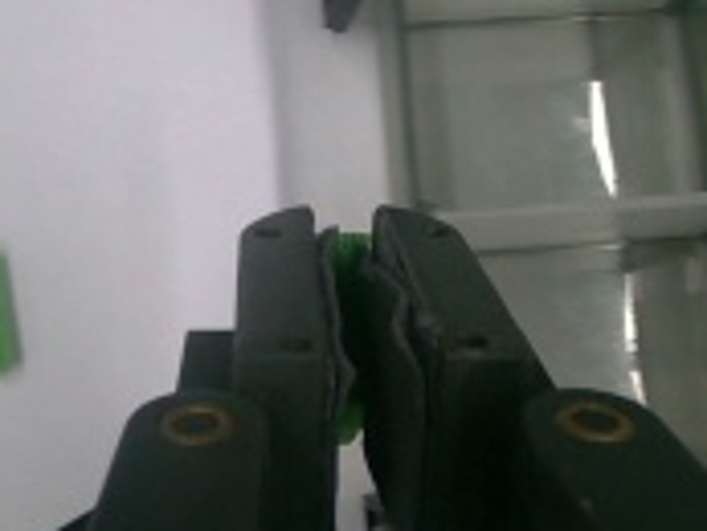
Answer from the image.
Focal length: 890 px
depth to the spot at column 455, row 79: 18.7 cm
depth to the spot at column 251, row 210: 18.0 cm
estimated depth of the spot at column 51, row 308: 17.4 cm
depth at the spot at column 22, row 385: 17.2 cm
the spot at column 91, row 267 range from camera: 17.6 cm
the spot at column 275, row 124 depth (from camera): 18.2 cm
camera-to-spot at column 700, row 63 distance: 18.3 cm
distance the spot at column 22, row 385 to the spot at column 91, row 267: 2.7 cm
